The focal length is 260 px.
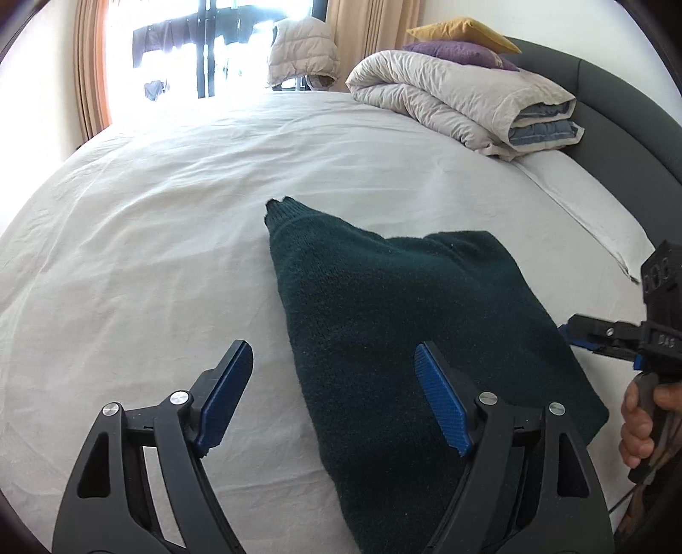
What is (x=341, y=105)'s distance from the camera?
834 millimetres

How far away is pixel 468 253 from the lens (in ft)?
0.71

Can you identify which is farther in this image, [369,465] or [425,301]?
[425,301]

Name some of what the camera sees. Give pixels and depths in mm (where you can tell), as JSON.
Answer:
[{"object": "dark green sweater", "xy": [409, 324], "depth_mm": 154}, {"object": "wide bed", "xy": [179, 222], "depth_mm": 231}, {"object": "bright window", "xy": [205, 56]}, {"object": "flat white pillow", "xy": [584, 205]}, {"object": "rolled puffy quilt", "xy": [460, 98], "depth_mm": 678}, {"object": "grey padded headboard", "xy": [631, 128]}]

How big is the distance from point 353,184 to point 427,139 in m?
0.42

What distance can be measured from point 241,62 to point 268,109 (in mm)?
2575

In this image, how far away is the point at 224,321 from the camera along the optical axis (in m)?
0.16

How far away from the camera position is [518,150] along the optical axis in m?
0.67

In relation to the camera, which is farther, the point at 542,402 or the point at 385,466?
the point at 542,402

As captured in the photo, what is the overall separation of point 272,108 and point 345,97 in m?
0.58

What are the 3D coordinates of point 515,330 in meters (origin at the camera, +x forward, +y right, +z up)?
(0.164, 0.138, -0.041)

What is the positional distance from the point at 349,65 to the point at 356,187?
2285mm

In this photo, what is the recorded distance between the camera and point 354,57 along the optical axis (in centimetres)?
173.5

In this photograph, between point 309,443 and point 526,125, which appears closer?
point 309,443

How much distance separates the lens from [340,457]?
0.10 m

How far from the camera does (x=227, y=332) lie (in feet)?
0.51

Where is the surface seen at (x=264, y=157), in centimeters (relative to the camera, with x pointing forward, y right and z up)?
(36.4, -10.6, 18.2)

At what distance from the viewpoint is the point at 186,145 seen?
15.73 inches
